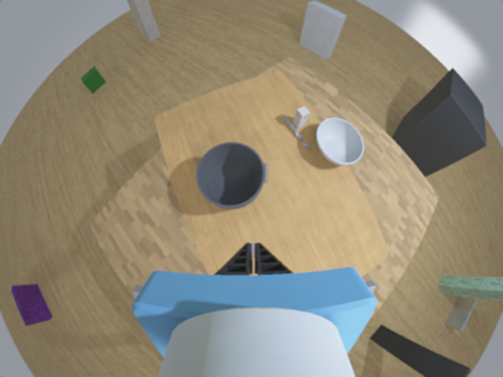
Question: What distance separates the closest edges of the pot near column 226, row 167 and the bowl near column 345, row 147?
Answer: ~0.153 m

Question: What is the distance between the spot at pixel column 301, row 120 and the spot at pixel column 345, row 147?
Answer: ~0.146 m

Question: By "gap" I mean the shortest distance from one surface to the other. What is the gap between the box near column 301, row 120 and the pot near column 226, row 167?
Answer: ~0.164 m

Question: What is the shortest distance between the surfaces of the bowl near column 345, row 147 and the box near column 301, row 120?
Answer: ~0.037 m

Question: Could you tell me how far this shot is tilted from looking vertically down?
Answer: ~15 degrees

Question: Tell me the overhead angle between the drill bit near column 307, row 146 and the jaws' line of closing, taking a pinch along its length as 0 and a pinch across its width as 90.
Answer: ~58 degrees

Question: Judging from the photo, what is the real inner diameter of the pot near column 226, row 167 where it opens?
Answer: ~0.127 m

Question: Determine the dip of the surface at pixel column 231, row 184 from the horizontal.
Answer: ~0 degrees

